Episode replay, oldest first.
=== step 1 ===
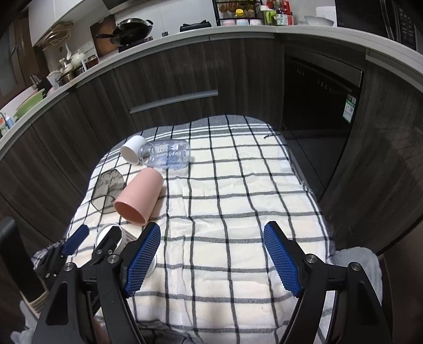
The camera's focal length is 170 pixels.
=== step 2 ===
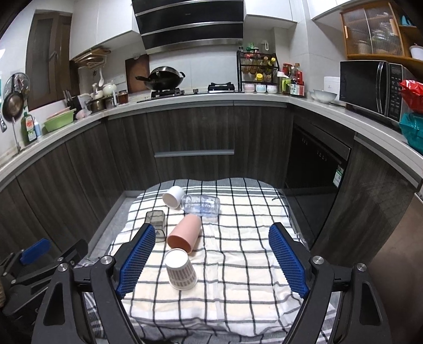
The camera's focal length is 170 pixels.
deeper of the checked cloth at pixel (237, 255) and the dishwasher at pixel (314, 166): The dishwasher
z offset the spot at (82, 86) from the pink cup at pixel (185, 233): 888 millimetres
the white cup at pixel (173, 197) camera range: 573 millimetres
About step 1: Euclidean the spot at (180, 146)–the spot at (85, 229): 260 millimetres
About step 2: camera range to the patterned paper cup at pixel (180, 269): 299 millimetres
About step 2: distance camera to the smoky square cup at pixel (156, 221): 509 millimetres
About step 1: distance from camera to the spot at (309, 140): 710 millimetres
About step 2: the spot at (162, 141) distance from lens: 1186 millimetres
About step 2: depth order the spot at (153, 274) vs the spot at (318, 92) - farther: The spot at (318, 92)
